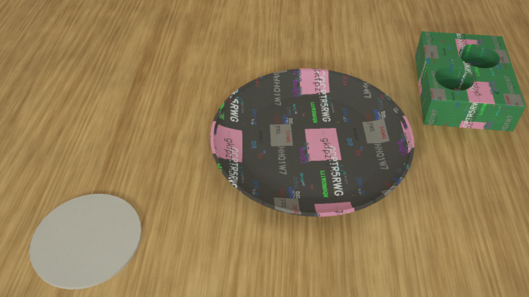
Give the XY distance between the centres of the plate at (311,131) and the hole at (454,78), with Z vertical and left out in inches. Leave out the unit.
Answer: 7.1
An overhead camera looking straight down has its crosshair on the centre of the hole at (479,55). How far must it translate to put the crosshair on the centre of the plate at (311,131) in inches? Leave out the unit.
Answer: 9.2
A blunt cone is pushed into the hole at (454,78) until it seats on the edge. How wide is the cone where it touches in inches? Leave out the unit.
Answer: 1.7
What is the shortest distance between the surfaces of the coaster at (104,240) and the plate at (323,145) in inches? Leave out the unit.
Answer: 3.6
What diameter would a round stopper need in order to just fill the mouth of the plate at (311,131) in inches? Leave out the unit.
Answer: 8.4
